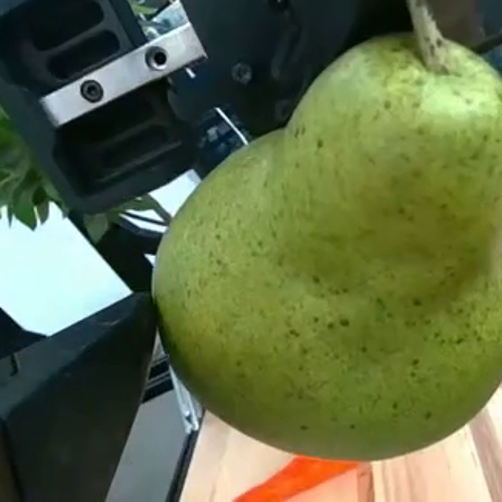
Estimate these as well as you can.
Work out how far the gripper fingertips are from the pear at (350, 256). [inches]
1.2 in
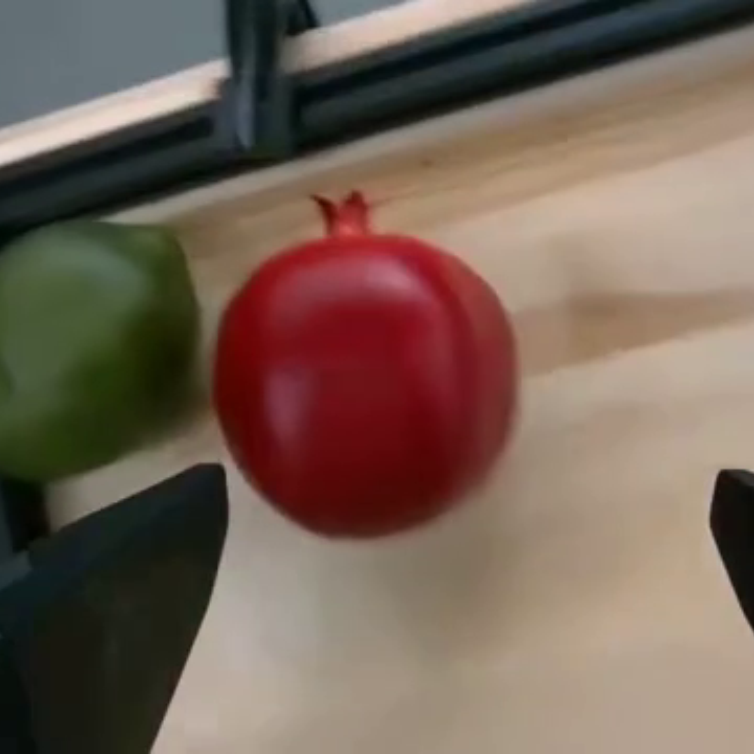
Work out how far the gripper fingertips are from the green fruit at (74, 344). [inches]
5.4 in
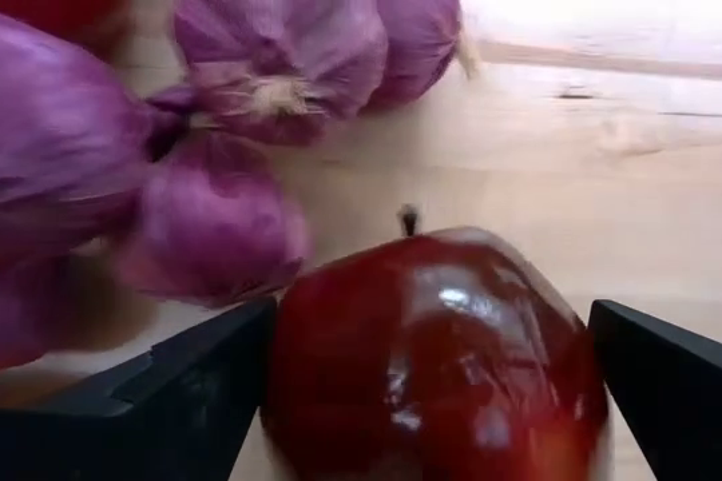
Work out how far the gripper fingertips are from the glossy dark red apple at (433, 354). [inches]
1.3 in
